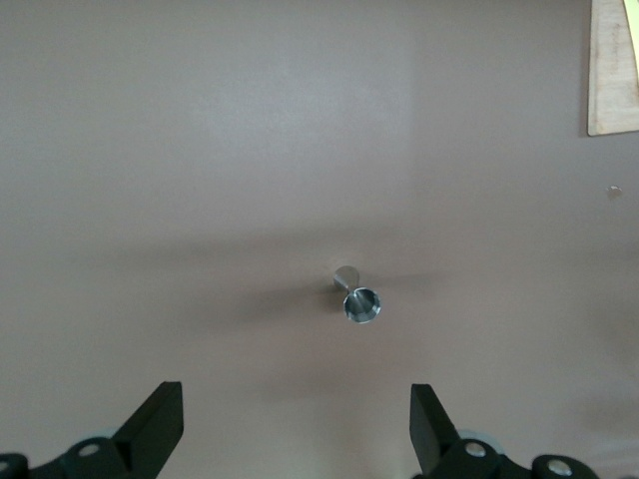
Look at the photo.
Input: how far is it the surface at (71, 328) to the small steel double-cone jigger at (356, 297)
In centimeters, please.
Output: They're about 42.0 centimetres apart.
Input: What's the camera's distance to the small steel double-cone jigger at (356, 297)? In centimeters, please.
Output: 50.7 centimetres.
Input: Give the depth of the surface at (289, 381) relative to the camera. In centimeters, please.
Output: Maybe 62.5 centimetres.
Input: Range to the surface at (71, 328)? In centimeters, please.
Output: It's 56.1 centimetres away.
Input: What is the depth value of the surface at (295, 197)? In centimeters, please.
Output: The surface at (295, 197) sits about 56.0 centimetres away.
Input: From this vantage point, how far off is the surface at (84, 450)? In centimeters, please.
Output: Roughly 10.4 centimetres from the viewpoint.
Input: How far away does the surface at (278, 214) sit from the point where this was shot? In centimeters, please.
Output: 56.2 centimetres or so.
